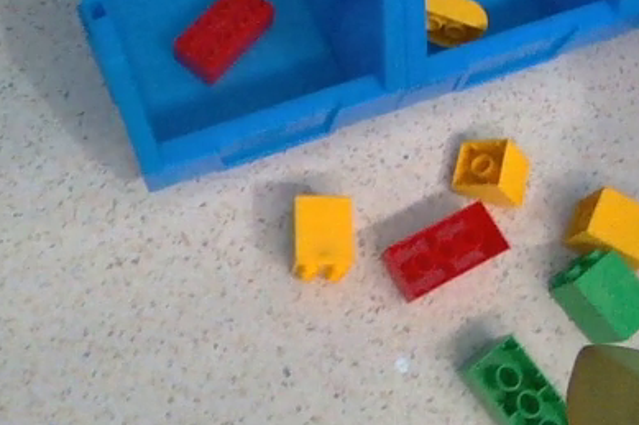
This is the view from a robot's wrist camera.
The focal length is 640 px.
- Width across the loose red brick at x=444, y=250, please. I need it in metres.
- Looks like 0.031 metres.
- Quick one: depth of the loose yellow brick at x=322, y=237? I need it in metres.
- 0.347 metres or so.
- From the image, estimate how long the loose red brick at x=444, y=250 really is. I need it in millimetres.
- It comes to about 67 millimetres.
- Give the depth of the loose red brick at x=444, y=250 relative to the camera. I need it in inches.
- Approximately 14.1 inches.
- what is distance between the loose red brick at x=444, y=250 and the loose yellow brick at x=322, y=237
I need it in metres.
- Approximately 0.070 metres.
